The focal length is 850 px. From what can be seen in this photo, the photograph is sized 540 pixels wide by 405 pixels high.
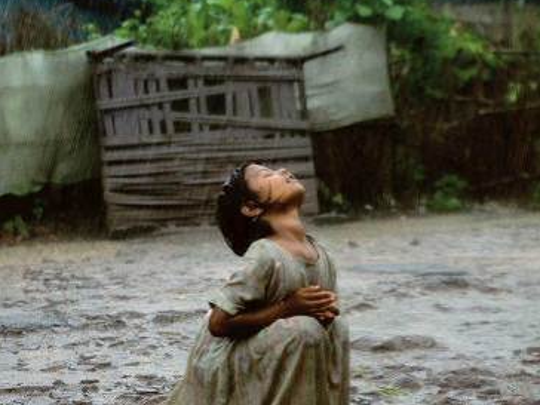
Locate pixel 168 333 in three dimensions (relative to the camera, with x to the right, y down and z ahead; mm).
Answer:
(-494, 635, 4099)

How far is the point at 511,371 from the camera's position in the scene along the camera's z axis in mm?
3368

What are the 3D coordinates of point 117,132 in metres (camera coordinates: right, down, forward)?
(-1.44, -0.66, 8.00)

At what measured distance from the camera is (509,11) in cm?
1620

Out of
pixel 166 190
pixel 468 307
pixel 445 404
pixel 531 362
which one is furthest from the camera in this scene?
pixel 166 190

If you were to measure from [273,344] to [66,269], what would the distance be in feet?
13.7

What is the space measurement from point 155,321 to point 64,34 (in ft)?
16.0

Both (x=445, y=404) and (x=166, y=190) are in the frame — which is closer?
(x=445, y=404)

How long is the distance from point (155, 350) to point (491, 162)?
7.13 metres

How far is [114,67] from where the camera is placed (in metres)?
8.04

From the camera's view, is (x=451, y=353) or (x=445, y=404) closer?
(x=445, y=404)

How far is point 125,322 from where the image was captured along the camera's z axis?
4343 mm

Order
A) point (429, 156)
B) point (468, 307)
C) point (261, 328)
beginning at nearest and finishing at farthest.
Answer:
point (261, 328), point (468, 307), point (429, 156)

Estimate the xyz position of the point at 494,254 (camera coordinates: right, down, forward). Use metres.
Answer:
(1.74, 0.40, 6.67)

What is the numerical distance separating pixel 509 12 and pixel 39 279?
12331 mm

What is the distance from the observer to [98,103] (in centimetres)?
798

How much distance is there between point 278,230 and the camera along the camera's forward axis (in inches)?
101

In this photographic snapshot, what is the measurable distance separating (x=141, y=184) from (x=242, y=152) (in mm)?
1055

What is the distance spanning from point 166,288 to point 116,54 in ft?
11.2

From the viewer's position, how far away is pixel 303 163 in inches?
343

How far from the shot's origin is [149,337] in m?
4.01

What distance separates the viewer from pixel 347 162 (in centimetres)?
923

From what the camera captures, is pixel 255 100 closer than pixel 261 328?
No
